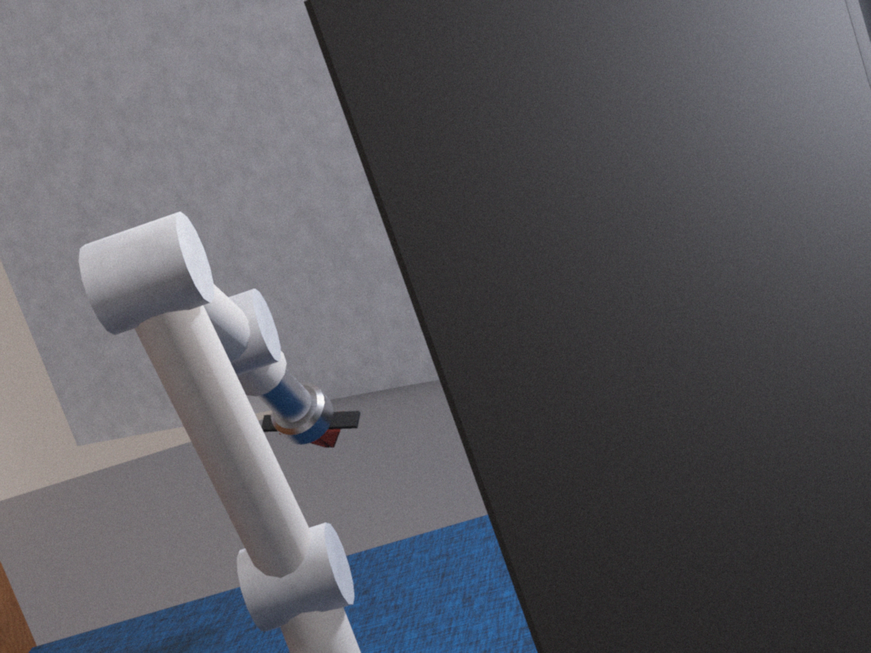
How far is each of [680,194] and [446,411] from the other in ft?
14.618

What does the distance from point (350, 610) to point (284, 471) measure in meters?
3.501

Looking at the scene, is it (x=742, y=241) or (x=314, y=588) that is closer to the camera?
(x=742, y=241)

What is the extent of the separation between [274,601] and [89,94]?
484.9 centimetres

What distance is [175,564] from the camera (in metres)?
4.658

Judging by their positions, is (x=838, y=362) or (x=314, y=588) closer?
(x=838, y=362)

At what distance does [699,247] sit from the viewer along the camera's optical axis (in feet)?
2.681

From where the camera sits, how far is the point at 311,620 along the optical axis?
1422mm

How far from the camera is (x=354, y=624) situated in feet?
5.602

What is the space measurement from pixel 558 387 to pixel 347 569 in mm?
643

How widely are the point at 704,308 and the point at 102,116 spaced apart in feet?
17.736

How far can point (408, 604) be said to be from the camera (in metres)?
1.709

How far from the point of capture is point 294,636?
1430 mm

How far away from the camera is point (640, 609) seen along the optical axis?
89.1cm

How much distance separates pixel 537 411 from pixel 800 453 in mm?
140

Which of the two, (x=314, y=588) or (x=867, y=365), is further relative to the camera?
(x=314, y=588)

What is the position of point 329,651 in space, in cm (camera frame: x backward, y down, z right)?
(-143.0, 28.7, -9.4)

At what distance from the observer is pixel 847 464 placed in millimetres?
829

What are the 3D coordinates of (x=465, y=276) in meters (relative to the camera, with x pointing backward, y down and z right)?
(-0.861, -0.027, 0.016)

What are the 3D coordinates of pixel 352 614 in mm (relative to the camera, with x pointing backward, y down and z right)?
(-1738, 309, -89)

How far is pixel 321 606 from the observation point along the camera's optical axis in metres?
1.417
